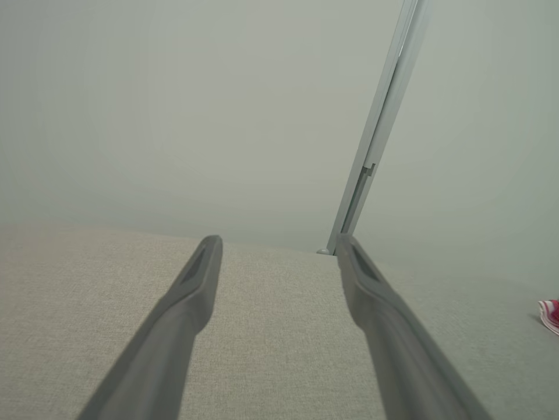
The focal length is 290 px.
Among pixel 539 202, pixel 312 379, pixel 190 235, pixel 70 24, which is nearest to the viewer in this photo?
pixel 312 379

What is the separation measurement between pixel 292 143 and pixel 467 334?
50.6cm

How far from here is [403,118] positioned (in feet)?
2.345

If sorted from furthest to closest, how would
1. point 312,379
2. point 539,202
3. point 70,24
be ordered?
1. point 539,202
2. point 70,24
3. point 312,379

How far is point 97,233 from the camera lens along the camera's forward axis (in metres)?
0.413

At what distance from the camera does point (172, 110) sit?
2.021 feet

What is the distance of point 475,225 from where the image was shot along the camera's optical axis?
840 millimetres

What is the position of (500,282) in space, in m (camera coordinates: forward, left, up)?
(0.554, -0.445, -0.146)

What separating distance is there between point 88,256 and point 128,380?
0.357 m

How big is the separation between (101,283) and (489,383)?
41.8 cm

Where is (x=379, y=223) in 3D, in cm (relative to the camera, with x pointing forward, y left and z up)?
(81.2, -28.5, -3.7)

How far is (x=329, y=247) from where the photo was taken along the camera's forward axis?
30.97 inches

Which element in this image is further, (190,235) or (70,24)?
(190,235)

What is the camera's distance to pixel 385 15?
0.620 meters

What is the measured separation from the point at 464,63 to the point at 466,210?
0.392 metres

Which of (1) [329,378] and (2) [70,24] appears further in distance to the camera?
(2) [70,24]

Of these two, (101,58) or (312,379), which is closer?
(312,379)

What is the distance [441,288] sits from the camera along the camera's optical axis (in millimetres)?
464

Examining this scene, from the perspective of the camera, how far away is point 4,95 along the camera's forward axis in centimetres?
54.8

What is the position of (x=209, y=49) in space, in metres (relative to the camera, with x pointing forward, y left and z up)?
(0.589, 0.141, 0.323)

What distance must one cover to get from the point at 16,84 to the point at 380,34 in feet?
2.454

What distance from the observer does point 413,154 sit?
0.750 meters

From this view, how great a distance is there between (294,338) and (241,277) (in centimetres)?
11.3
